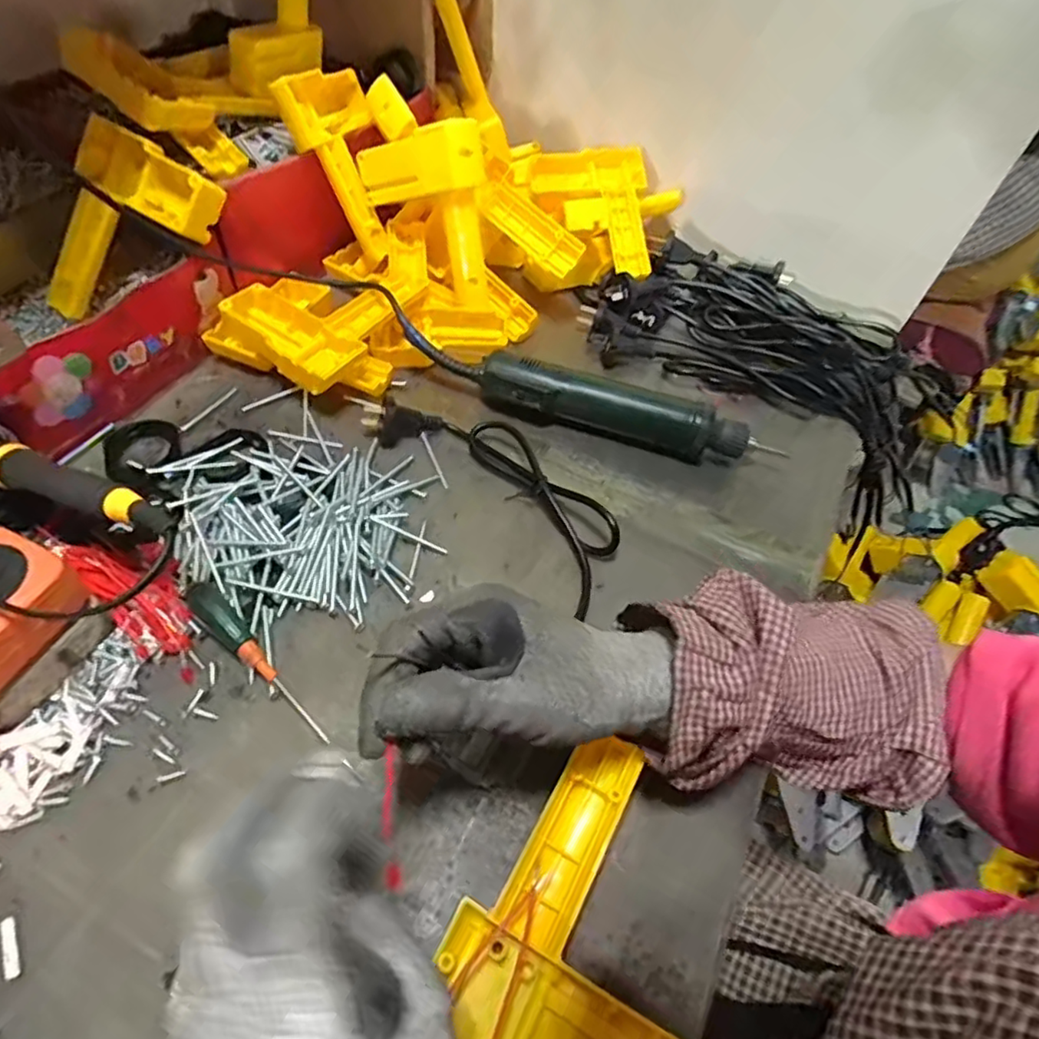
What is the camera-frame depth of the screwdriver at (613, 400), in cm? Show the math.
Edges: (478, 377), (783, 455)
True span across the view ~ 25.4 cm
Span in pixels = sqrt((783 - 478)**2 + (455 - 377)**2) = 315 px
Focal length ~ 610 px
Distance = focal length * true span / span in pixels = 610 * 25.4 / 315 = 49.2 cm
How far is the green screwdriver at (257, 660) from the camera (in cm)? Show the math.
Edges: (201, 582), (322, 743)
True span across the view ~ 11.4 cm
Span in pixels = sqrt((322 - 201)**2 + (743 - 582)**2) = 201 px
Distance = focal length * true span / span in pixels = 610 * 11.4 / 201 = 34.6 cm
